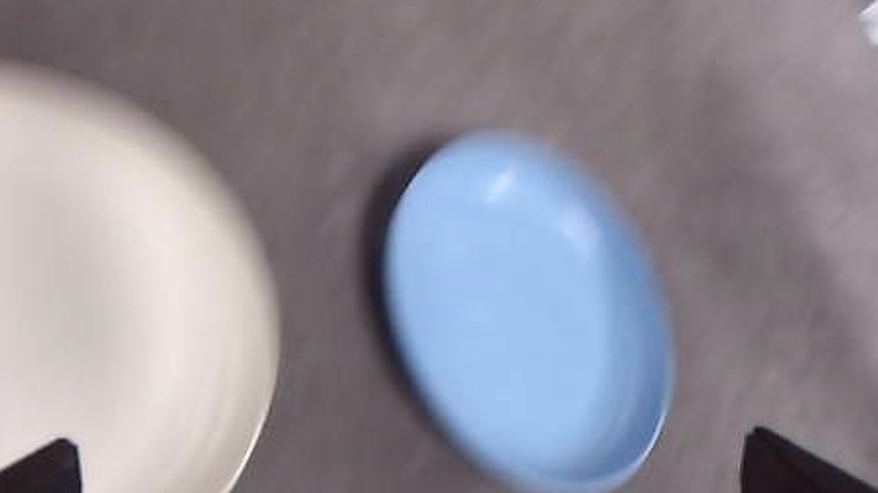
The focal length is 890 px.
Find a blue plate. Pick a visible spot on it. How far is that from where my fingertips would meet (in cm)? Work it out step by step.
Where the fingertips would meet: at (422, 458), depth ≈ 12.3 cm
Blue plate: at (521, 290), depth ≈ 50.5 cm
Ahead = object depth − fingertip depth = 50.5 − 12.3 = 38.2 cm
Right of the fingertips ≈ 5.9 cm
Down from the fingertips ≈ -0.3 cm
Straight-line distance = √(ahead² + right² + down²) = √(38.2² + 5.9² + (-0.3)²) = 38.7 cm
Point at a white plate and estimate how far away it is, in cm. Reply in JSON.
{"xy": [12, 267], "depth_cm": 34.8}
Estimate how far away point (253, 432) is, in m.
0.370
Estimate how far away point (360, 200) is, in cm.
46.3
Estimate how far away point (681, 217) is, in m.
0.640
